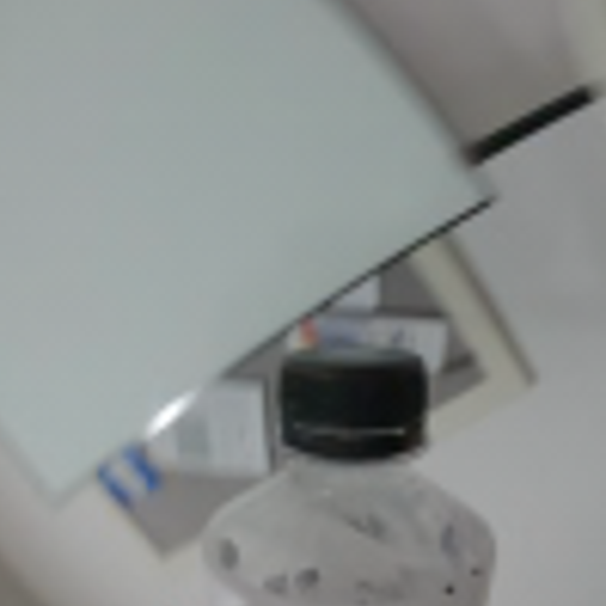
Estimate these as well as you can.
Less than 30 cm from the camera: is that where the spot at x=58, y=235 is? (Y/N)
N

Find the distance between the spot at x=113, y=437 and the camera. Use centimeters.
76.3

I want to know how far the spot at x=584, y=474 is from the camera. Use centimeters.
97.2

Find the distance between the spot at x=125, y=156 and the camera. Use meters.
0.610

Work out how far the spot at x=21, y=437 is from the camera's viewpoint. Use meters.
0.860

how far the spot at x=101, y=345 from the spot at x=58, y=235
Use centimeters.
16.8

